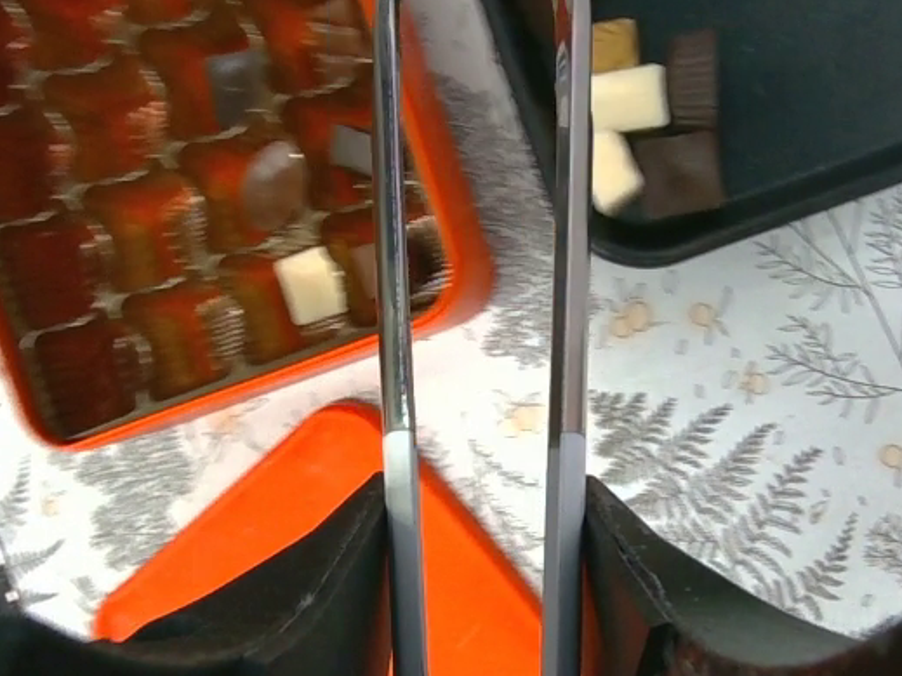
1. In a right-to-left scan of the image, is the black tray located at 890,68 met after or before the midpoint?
Before.
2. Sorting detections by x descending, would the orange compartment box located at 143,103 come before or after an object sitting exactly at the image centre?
After.
